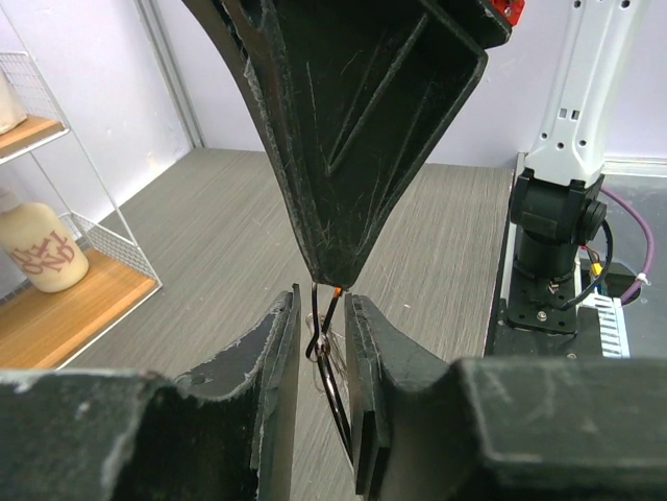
The range from the camera to point (291, 193) is 113 mm.
The camera depth at point (33, 292) is 603 mm.
Point (330, 145) appears at a camera distance of 111 mm.
The camera sees point (406, 33) at a depth of 105 mm.
Measured from the camera, point (70, 361) is 506 mm away.
